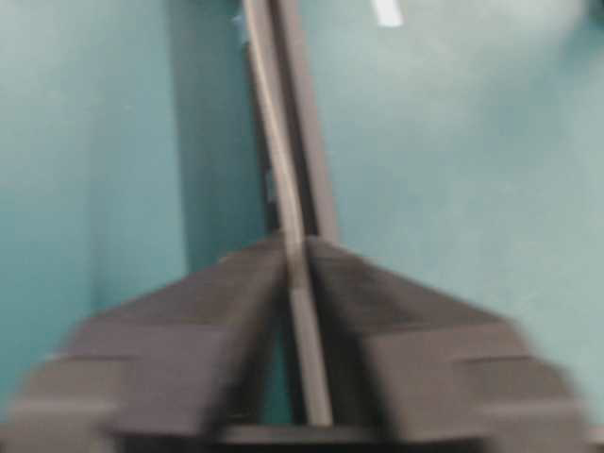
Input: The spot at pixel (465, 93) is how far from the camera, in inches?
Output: 11.1 in
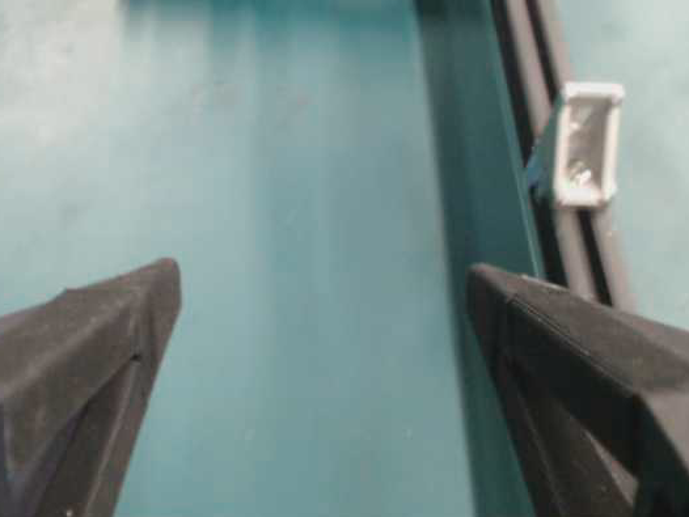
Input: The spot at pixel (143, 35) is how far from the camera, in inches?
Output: 13.9 in
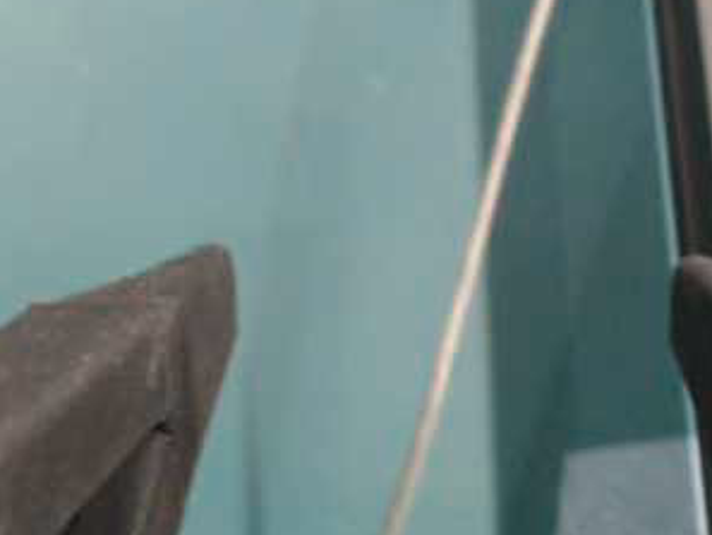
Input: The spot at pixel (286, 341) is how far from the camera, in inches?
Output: 9.6 in
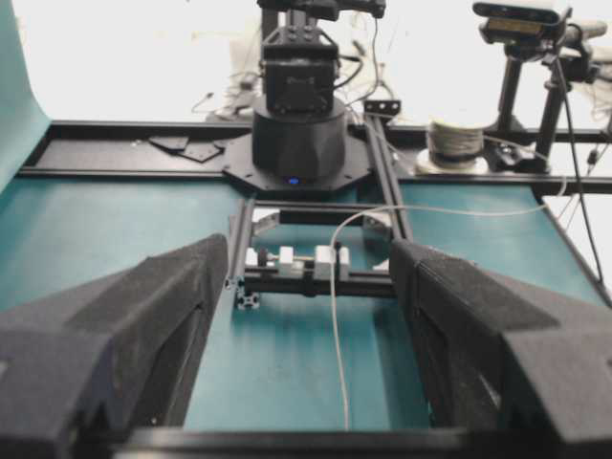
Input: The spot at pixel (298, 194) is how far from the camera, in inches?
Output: 29.8 in
